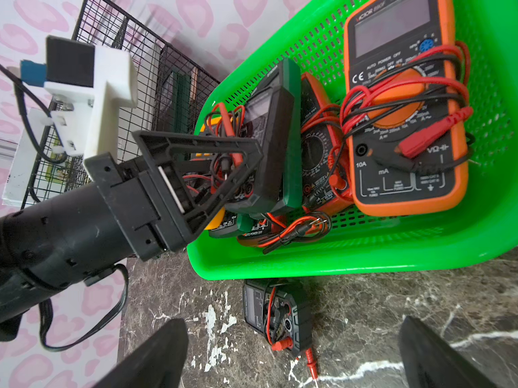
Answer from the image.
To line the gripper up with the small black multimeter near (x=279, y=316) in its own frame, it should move 0.6 inches left and 4.9 inches down.
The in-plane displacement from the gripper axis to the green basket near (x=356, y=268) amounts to 1.9 inches right and 1.1 inches down.
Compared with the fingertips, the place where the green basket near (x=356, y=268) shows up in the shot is higher.
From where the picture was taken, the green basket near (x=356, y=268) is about 6.6 inches away.
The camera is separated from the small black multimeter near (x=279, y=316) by 9.7 inches.
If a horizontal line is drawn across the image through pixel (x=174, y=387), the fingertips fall above it.
